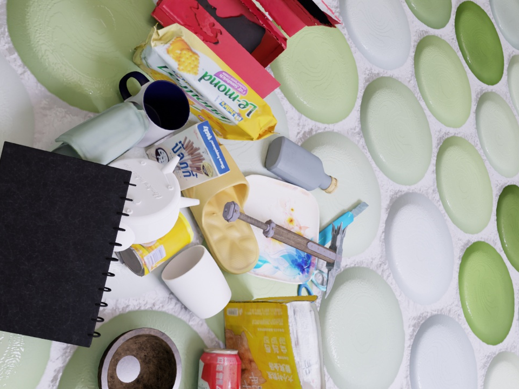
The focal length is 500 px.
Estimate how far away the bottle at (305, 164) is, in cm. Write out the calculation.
Opposite edges: (268, 147), (335, 189)
Actual span ≈ 15.4 cm
Span in the image = √((335 - 268)² + (189 - 147)²) = 79 px
Distance = focal length × actual span / span in the image = 500 × 15.4 / 79 = 97.5 cm
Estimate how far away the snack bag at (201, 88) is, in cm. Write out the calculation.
Opposite edges: (148, 35), (266, 137)
Actual span ≈ 24.9 cm
Span in the image = √((266 - 148)² + (137 - 35)²) = 156 px
Distance = focal length × actual span / span in the image = 500 × 24.9 / 156 = 79.8 cm
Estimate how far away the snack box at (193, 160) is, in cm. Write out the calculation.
Opposite edges: (149, 158), (211, 128)
Actual span ≈ 10.6 cm
Span in the image = √((211 - 149)² + (158 - 128)²) = 69 px
Distance = focal length × actual span / span in the image = 500 × 10.6 / 69 = 76.8 cm
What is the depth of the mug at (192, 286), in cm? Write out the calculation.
Opposite edges: (177, 254), (220, 312)
Actual span ≈ 11.4 cm
Span in the image = √((220 - 177)² + (312 - 254)²) = 72 px
Distance = focal length × actual span / span in the image = 500 × 11.4 / 72 = 79.2 cm
